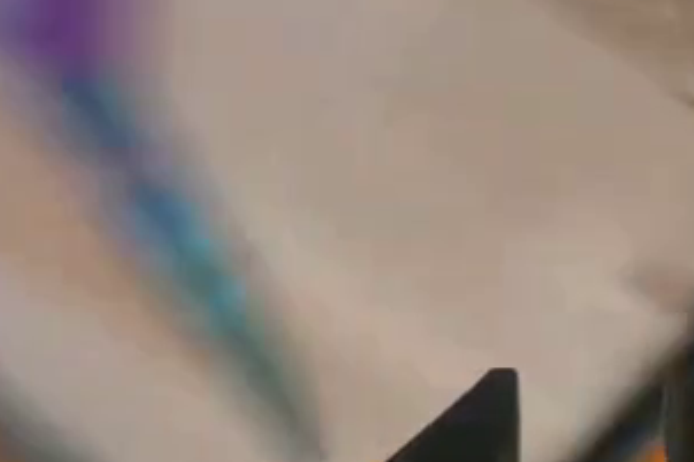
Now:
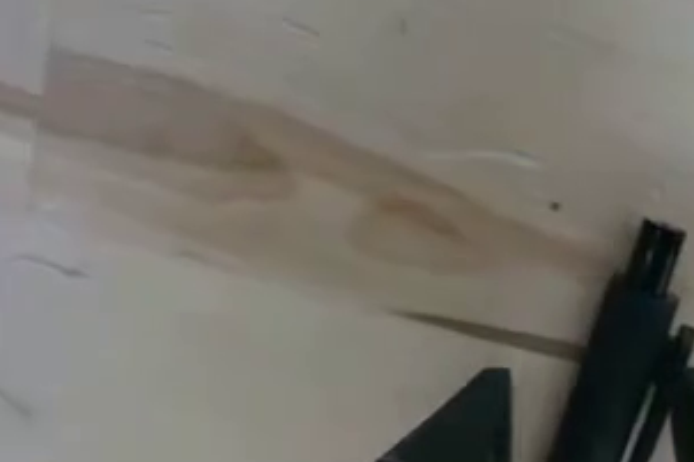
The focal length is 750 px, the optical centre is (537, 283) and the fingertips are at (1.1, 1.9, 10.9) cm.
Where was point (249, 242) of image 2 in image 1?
[590, 12]
